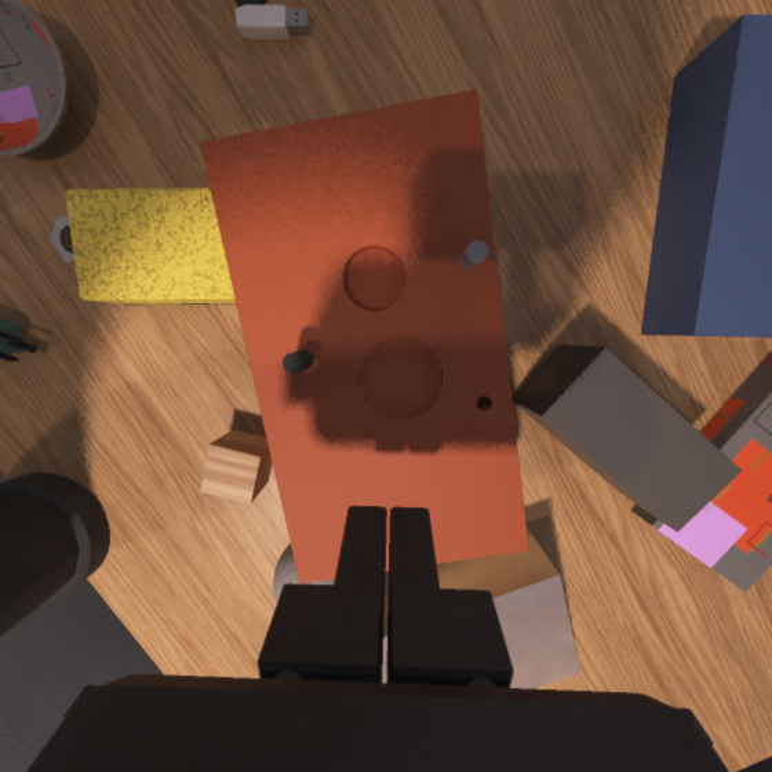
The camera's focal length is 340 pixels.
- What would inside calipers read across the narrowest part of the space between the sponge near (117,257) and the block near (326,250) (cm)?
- about 0.8 centimeters
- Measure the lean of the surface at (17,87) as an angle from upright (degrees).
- about 90 deg
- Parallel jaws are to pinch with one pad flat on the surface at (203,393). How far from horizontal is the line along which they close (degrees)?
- about 90 deg
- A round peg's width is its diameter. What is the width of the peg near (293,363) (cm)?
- about 0.9 centimeters
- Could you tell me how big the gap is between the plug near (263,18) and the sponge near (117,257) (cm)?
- about 9.4 centimeters
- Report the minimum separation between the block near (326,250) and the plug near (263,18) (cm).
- about 8.9 centimeters
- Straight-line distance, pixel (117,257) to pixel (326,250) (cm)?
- about 13.0 centimeters
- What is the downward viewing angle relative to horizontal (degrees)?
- about 81 deg
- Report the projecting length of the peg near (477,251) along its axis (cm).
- about 1.5 centimeters
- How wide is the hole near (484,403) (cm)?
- about 0.7 centimeters
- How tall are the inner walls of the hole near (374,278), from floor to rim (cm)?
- about 0.6 centimeters
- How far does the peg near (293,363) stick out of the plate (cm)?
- about 1.8 centimeters
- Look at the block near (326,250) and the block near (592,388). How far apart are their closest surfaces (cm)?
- about 2.4 centimeters
